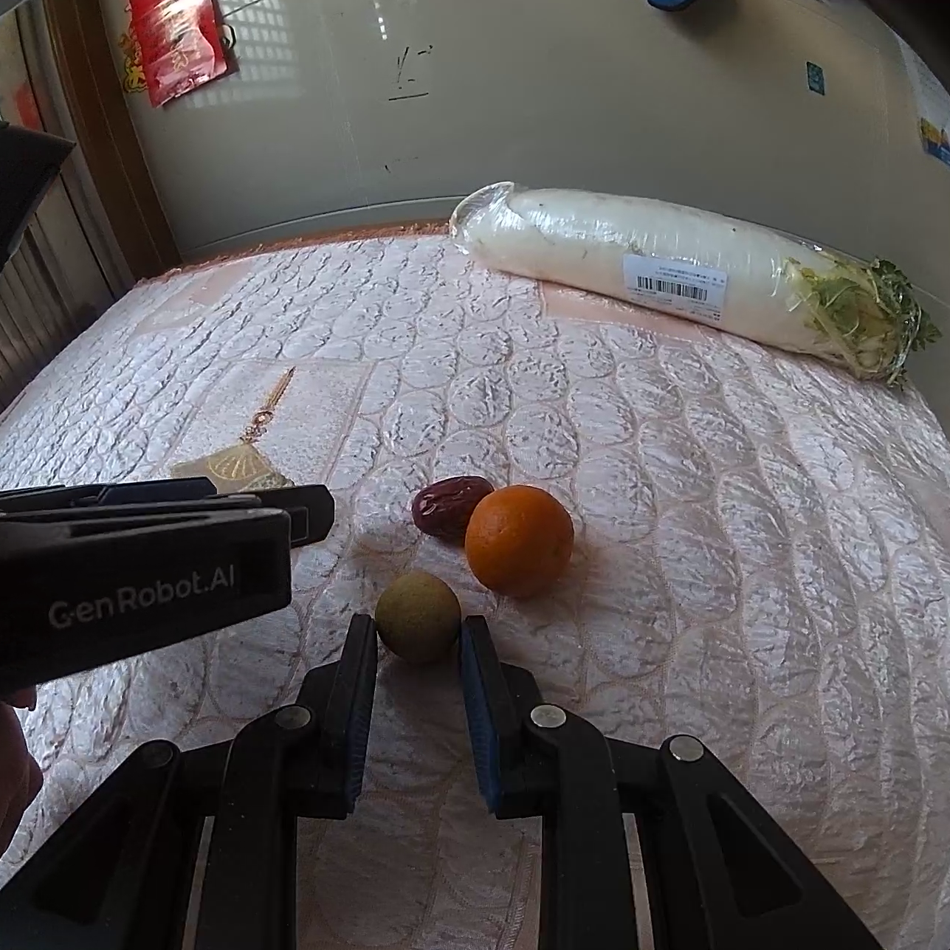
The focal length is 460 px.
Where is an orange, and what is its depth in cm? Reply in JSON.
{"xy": [517, 542], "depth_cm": 11.6}
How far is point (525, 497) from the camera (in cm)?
12.3
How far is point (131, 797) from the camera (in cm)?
5.2
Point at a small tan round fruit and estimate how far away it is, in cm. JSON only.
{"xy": [419, 615], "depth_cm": 11.5}
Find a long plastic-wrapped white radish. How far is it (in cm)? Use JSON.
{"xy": [756, 282], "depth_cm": 16.2}
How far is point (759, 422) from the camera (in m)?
0.16
